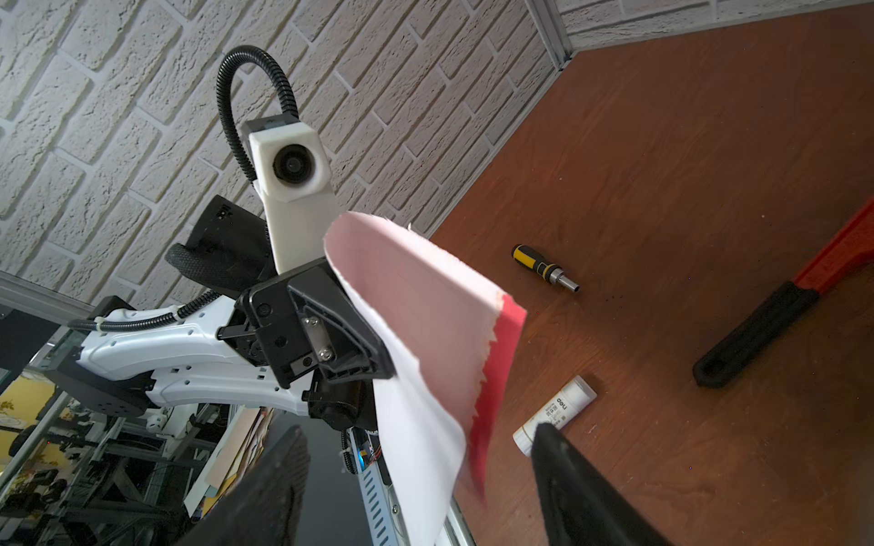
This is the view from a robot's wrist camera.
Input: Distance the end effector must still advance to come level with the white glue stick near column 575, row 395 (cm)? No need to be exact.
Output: 17
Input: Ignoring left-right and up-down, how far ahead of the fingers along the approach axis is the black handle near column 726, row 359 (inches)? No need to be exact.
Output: 5
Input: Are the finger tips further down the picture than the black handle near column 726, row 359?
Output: yes
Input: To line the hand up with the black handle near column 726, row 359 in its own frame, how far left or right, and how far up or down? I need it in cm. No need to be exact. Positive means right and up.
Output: [27, -10]
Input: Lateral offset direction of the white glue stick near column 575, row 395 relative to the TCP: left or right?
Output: right
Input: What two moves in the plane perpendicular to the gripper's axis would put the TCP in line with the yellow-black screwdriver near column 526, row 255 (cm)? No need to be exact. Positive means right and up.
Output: [16, -10]
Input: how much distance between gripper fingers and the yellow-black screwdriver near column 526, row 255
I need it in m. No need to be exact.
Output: 0.40
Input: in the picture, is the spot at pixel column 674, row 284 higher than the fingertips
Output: yes
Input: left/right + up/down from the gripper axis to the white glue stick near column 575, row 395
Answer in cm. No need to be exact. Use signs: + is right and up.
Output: [17, -17]
